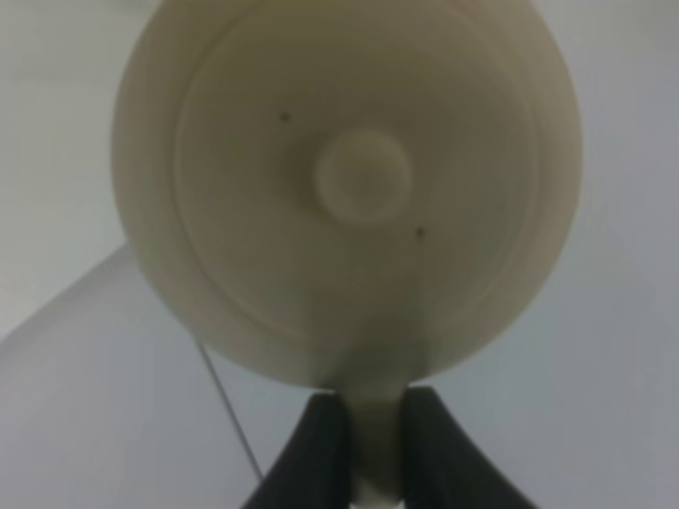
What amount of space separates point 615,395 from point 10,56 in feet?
0.946

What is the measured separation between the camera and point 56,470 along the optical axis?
1.228 ft

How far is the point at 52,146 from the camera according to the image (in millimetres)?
259

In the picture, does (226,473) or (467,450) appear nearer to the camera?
(467,450)

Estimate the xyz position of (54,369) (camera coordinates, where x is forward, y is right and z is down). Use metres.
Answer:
(0.372, -0.163, 0.065)

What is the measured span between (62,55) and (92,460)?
24.6 cm

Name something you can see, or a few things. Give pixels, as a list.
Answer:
- brown teapot (350, 191)

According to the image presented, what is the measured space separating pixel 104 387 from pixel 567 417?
24.9 cm

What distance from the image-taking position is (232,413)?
1.133 ft

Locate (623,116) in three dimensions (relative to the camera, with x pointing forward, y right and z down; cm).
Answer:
(26.1, 11.2, -5.6)

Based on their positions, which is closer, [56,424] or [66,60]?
[66,60]

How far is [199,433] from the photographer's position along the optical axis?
1.149 ft

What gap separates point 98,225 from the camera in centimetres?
34.6

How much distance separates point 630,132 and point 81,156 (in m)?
0.227

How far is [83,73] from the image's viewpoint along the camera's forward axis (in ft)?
0.730

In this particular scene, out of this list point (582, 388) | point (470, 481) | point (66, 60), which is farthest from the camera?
point (582, 388)

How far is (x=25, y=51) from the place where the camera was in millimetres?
200

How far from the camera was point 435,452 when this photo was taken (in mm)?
92
